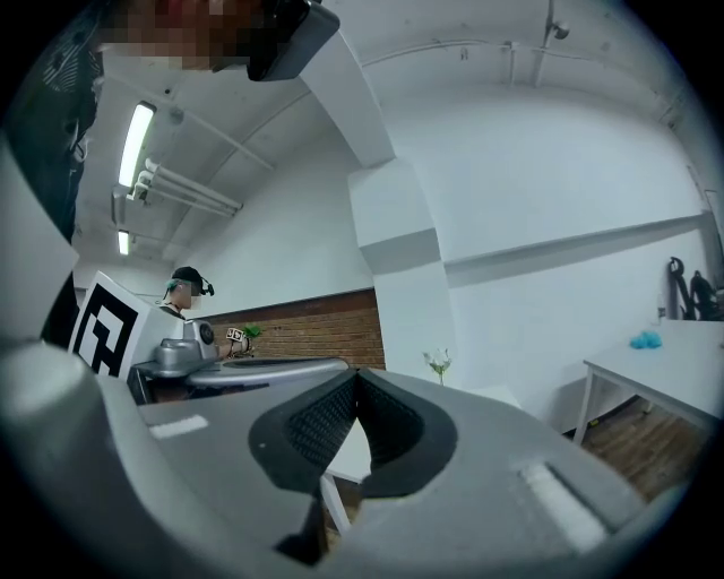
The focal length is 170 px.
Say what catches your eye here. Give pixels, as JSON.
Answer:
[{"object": "white desk", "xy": [348, 451]}]

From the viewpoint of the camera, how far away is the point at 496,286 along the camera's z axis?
2.835 ft

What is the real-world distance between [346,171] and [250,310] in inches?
67.15

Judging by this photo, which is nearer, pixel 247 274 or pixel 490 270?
pixel 490 270

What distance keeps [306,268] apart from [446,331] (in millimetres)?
1042

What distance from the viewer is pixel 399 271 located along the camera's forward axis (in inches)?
36.90

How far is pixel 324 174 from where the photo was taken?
4.293 feet

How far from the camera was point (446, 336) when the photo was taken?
0.806 meters

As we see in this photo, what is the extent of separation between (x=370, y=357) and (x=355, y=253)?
73.3 cm

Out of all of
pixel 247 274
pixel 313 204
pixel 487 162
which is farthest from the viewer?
pixel 247 274

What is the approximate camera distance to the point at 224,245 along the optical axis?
1.858 metres

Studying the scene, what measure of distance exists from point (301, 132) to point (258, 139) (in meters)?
0.457

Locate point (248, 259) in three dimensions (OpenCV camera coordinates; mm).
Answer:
(-1161, -263, 1590)

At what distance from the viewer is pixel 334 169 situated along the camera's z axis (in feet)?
4.181

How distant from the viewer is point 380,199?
85.9 cm

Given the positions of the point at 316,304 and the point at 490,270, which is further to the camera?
the point at 316,304

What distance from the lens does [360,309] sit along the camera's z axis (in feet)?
3.973

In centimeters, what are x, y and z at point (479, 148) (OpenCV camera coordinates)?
(79.6, -90.7, 81.2)
